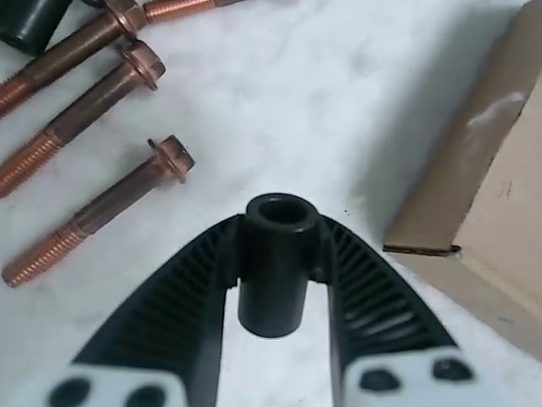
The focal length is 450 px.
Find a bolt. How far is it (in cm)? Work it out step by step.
Location: (170, 160)
Edges: (15, 258), (184, 149)
Span in the image = √((184 − 15)² + (258 − 149)²) = 201 px
Actual span ≈ 6.9 cm
Distance = focal length × actual span / span in the image = 450 × 6.9 / 201 = 15.4 cm
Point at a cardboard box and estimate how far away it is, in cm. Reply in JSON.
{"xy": [506, 225], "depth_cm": 20.2}
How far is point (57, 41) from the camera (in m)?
0.174
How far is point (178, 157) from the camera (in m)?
0.162
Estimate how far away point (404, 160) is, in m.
0.198
